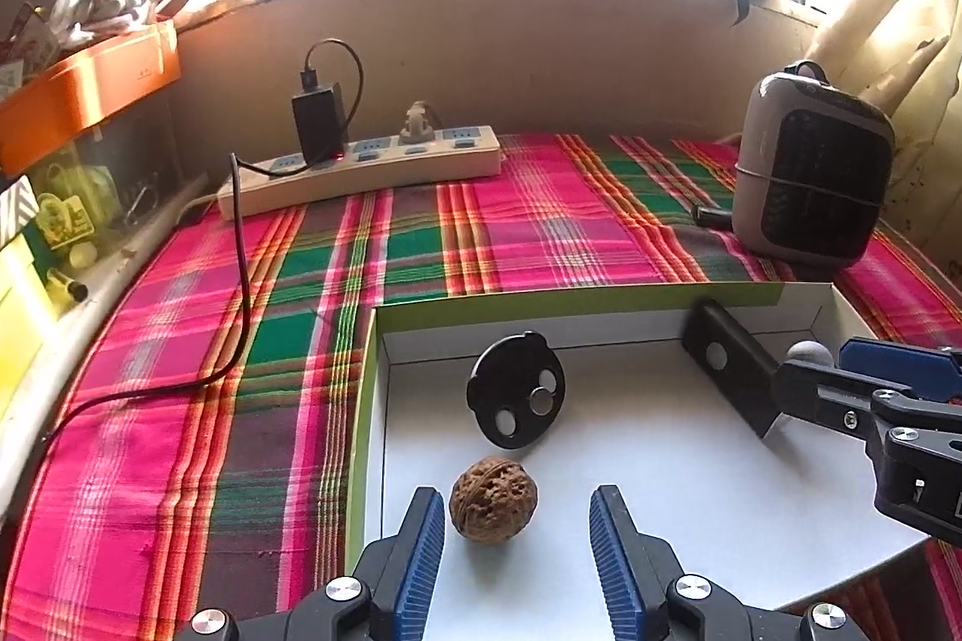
Input: For an observer opposite the camera and looking at it, does the power strip appear to the left of the grey heater?
[1] no
[2] yes
Output: [1] no
Input: A vertical line sweeps across the photo from right to left. Which does it reach last, the black bar or the black disc?
[1] the black disc
[2] the black bar
Output: [1] the black disc
Input: If this photo were rotated 90 degrees clockwise, would the black bar end up above or below the power strip?
[1] above
[2] below
Output: [2] below
Input: Would `dist(the power strip) > dist(the brown walnut)` evaluate to true, with dist measured from the camera?
[1] yes
[2] no
Output: [1] yes
Input: A gripper sweeps horizontally across the image from the right edge to the left edge. Which does it pass first, the brown walnut or the grey heater?
[1] the grey heater
[2] the brown walnut
Output: [1] the grey heater
